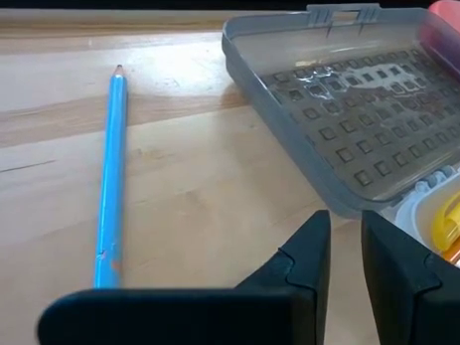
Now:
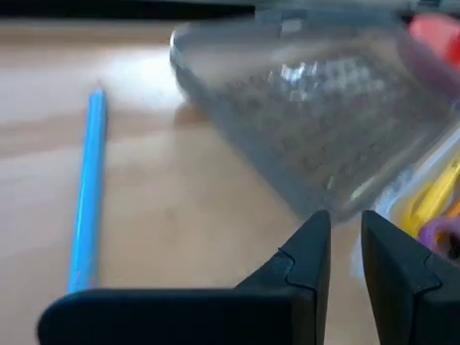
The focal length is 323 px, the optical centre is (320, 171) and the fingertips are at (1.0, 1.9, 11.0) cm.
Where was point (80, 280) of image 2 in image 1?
[104, 263]
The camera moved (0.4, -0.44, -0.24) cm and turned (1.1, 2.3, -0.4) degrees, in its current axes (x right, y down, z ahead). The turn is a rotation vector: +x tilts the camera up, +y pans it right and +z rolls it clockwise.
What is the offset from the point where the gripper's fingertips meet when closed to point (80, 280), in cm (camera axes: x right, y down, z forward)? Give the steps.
Match in image 1: (104, 263)
Lens distortion: small
Corrected for the turn = (104, 263) rotated by (-1.1, -2.3, 0.4) degrees = (83, 271)
Disparity in y = 271 − 280 = -9 px, too small to triangulate
Depth by eye ≈ 11.4 cm
Right of the camera = (x − centre x) × depth / focal length = (80 − 320) × 11.4 / 323 = -8.5 cm
Down from the camera = (y − centre y) × depth / focal length = (280 − 171) × 11.4 / 323 = 3.8 cm
From the fingertips = (right, down, depth) − fingertips = (-8.5, 3.8, 11.4) − (1.0, 1.9, 11.0) = (-9.5, 1.9, 0.4) cm
Between the fingers? no
